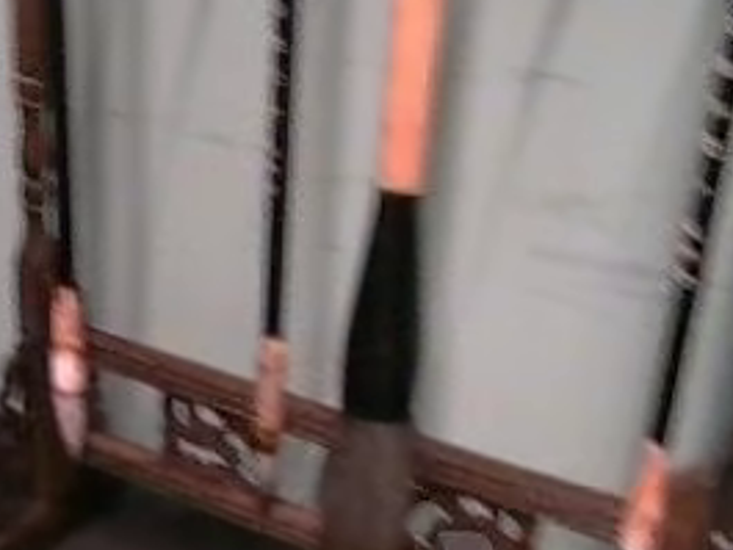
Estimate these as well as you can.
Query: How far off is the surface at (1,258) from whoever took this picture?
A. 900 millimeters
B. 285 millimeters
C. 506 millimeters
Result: C. 506 millimeters
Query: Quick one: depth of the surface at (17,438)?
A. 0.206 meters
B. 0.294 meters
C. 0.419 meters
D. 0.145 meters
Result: C. 0.419 meters
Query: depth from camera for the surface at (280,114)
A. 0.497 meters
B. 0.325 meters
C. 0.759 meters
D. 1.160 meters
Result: B. 0.325 meters
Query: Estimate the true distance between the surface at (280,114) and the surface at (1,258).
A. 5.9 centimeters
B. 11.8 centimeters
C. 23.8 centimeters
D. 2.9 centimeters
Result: C. 23.8 centimeters
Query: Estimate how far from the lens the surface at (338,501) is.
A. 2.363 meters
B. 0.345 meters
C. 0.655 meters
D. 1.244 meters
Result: B. 0.345 meters
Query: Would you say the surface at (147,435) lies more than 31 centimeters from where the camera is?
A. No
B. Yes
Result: B. Yes
